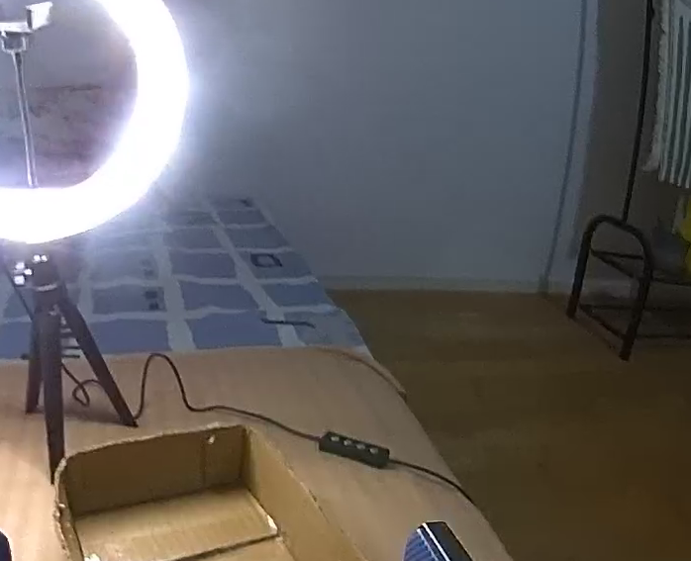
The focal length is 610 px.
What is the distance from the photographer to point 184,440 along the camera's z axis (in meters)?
0.472

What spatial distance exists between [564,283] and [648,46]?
97.7 centimetres

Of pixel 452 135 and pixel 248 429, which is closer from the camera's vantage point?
pixel 248 429

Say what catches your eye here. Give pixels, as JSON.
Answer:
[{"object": "glowing white ring light", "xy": [35, 83]}]

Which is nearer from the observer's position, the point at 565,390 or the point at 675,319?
the point at 565,390

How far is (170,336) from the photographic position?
2.653 feet

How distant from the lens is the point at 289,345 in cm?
82.4

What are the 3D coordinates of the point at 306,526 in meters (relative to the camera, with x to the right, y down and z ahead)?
(-0.024, 0.179, 0.420)

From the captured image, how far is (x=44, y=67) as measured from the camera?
4.504 ft

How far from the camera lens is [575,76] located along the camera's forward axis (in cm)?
200.0

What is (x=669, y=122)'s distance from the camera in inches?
66.69

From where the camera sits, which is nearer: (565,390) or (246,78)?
(565,390)

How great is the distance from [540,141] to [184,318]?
158.9 cm

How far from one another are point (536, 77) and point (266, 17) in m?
0.926

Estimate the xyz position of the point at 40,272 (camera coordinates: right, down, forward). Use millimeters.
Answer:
(-263, -12, 484)

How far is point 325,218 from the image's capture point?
74.70 inches

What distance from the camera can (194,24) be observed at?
1568 mm

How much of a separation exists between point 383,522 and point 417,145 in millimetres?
1568
